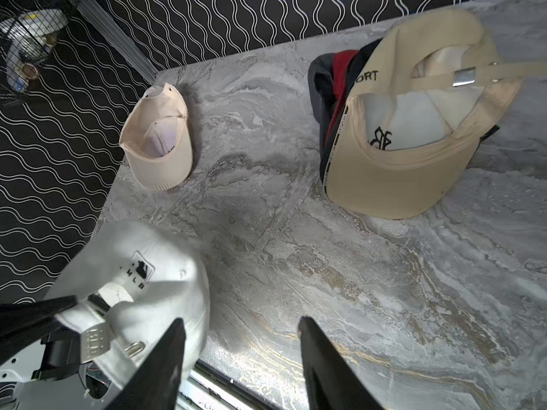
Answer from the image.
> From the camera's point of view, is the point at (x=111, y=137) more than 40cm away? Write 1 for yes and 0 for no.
1
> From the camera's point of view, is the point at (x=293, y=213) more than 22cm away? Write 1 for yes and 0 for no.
1
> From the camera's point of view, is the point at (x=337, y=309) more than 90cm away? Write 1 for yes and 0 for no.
0
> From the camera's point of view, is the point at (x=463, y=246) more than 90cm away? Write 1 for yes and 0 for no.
0
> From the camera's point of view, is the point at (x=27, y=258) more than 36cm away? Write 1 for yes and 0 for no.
1
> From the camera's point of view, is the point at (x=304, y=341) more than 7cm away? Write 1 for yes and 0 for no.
1
